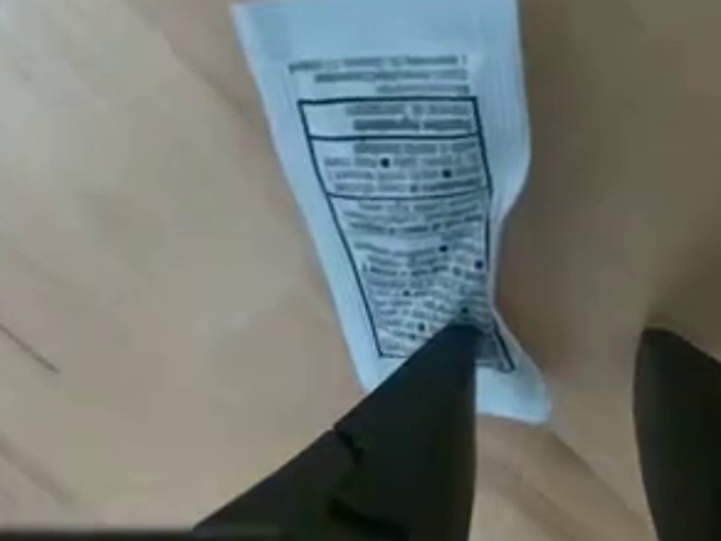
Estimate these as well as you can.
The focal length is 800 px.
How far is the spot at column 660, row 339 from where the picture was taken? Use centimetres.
10 centimetres.

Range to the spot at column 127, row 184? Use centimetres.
12 centimetres.

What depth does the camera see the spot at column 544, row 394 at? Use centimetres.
11 centimetres.

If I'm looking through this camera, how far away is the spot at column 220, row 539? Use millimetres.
38 millimetres.

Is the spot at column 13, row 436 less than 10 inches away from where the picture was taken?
Yes.

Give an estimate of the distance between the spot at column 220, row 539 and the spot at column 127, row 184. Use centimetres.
9 centimetres.

